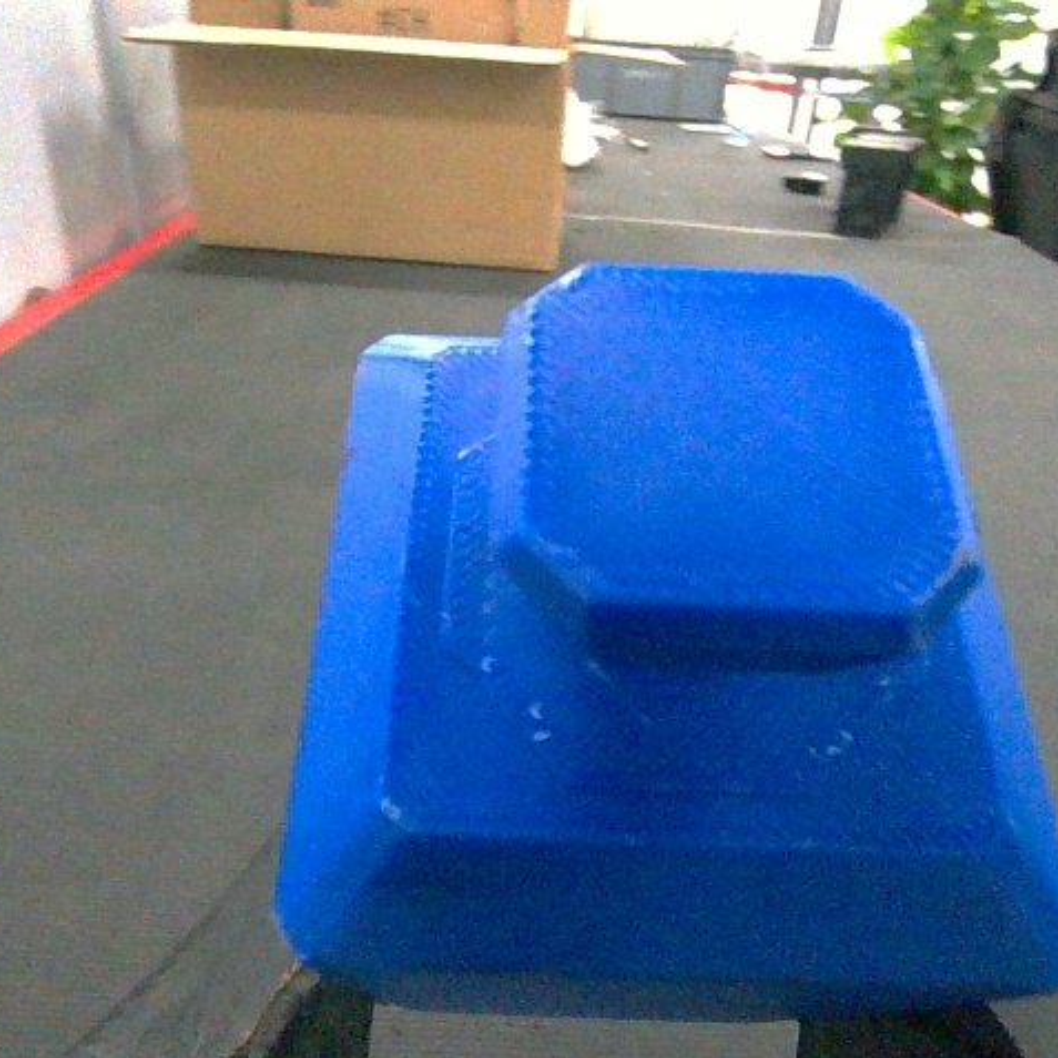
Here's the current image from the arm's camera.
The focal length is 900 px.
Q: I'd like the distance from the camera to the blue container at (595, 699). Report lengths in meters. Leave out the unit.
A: 0.061
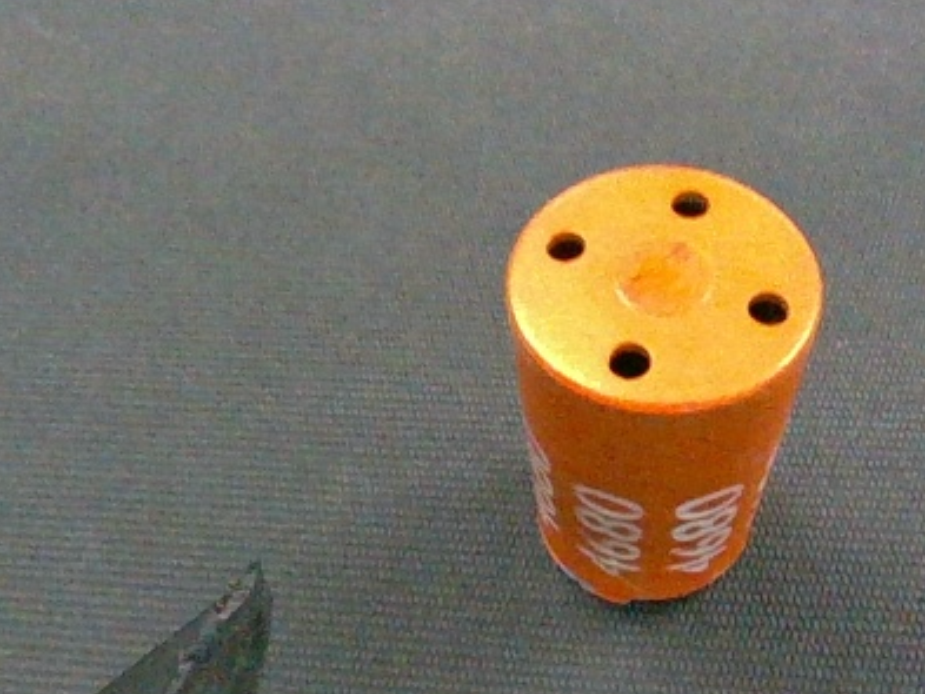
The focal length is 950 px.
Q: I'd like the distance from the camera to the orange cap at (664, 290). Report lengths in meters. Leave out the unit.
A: 0.140
